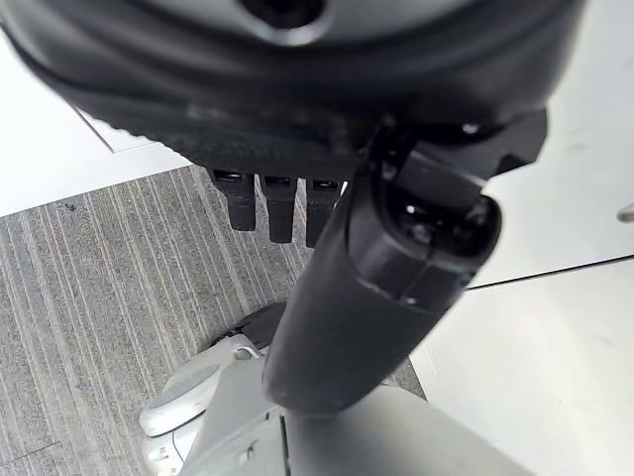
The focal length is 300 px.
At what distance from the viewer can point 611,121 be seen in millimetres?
171

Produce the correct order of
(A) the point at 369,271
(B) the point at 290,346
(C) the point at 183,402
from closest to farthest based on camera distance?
(A) the point at 369,271 → (B) the point at 290,346 → (C) the point at 183,402

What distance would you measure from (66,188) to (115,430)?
0.442m

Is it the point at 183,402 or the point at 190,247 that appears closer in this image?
the point at 183,402

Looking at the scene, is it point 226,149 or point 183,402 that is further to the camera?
point 183,402

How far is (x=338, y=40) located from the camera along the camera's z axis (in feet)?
0.135

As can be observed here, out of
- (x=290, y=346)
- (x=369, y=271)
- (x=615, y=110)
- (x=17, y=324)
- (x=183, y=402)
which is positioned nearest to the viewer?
(x=369, y=271)

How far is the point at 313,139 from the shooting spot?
0.056 meters

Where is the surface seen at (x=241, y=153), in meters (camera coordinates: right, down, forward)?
(-0.020, -0.022, 0.068)

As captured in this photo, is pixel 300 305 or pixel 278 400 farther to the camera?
pixel 278 400

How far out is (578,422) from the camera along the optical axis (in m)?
0.283

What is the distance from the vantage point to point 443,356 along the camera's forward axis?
529 mm

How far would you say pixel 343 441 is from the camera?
0.088 m

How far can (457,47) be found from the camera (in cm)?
4.0

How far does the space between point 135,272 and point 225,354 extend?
347 millimetres

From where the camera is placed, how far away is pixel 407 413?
99mm

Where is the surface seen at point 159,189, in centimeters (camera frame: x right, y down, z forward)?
(-33.3, -11.8, 59.5)

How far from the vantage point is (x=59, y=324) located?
537 millimetres

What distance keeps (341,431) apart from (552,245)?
0.236 metres

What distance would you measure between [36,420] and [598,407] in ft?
2.605

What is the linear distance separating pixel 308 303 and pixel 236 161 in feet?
0.131

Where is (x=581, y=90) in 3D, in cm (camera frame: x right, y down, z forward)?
(15.2, -9.6, 18.1)

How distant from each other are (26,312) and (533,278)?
2.532 feet
